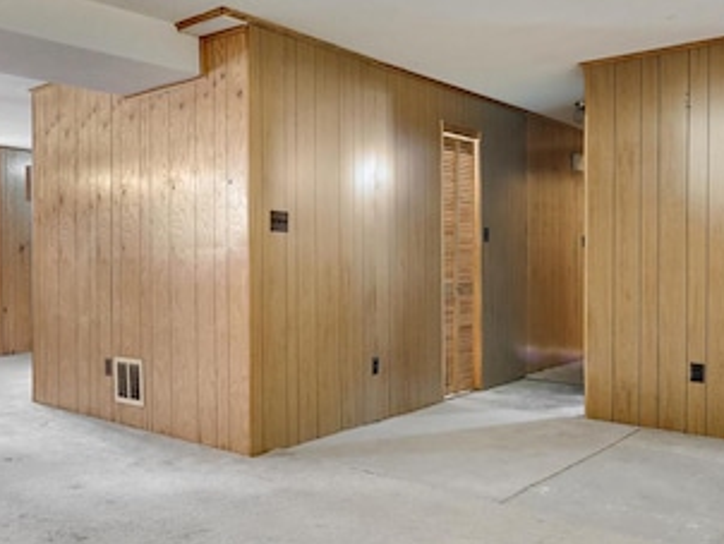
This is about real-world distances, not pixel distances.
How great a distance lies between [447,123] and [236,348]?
280cm

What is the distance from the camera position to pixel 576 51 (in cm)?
496

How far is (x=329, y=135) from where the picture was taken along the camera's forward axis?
15.3ft

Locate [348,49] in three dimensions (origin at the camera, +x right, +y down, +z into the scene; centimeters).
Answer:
(-12, -145, 469)

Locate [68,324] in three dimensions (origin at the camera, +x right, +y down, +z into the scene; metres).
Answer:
(-2.25, 0.40, 5.12)

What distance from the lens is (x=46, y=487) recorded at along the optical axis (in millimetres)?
3328

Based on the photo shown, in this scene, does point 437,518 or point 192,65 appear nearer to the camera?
point 437,518

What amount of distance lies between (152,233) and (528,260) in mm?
3909

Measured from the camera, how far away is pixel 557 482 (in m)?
3.84

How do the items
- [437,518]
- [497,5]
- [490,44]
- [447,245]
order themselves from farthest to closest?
1. [447,245]
2. [490,44]
3. [497,5]
4. [437,518]

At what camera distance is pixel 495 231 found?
21.8ft

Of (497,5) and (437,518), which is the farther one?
(497,5)

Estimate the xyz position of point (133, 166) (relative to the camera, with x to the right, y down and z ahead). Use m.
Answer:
(-1.58, -0.73, 4.66)

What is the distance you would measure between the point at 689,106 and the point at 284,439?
333 centimetres

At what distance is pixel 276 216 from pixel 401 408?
1906 millimetres

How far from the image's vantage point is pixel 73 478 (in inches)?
138

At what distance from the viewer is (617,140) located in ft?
17.3

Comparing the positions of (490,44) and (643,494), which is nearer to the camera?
(643,494)

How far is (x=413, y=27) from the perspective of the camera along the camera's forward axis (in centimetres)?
426

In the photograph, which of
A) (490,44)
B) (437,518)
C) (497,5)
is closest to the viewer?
(437,518)

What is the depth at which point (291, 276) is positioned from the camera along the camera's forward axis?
4334 millimetres

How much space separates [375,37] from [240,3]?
103 cm

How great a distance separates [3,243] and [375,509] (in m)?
6.46
